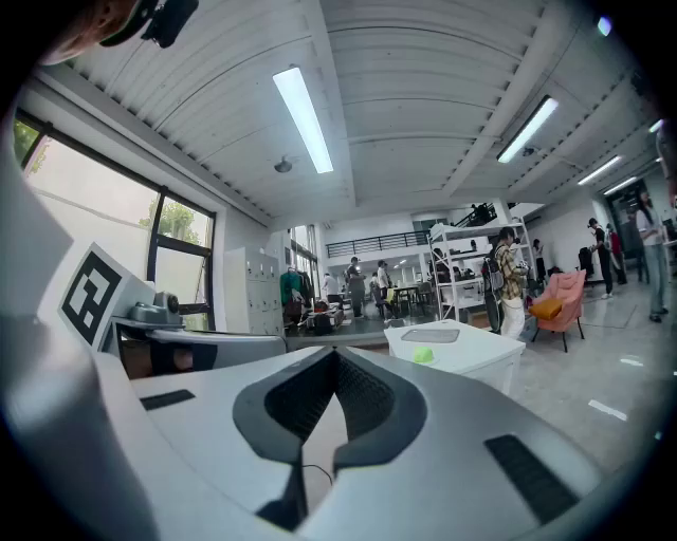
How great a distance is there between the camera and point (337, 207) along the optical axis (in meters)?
3.053

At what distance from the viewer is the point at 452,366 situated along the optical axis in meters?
0.515

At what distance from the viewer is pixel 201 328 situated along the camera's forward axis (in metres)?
1.790

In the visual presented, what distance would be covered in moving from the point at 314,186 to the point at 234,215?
1.403 metres

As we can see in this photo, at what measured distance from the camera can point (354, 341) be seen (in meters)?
2.760

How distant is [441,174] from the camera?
2.274 meters

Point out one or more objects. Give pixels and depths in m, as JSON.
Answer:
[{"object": "dish", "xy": [430, 334], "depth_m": 0.933}, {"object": "vegetable", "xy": [423, 356], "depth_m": 0.606}]

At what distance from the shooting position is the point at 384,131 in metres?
1.499

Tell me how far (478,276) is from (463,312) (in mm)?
663

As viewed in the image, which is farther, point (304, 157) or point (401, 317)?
point (401, 317)

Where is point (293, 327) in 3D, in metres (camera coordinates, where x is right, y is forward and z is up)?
(-1.047, 3.566, -1.417)

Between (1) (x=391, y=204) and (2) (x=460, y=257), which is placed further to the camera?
(1) (x=391, y=204)

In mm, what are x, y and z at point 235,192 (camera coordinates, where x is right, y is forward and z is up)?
(-1637, 2165, 1188)

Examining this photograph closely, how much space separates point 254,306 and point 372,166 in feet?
8.566

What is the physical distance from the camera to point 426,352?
2.013 feet

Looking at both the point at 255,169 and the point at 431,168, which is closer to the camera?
the point at 255,169

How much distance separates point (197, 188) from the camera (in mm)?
1568

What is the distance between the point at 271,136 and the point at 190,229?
1.719 metres
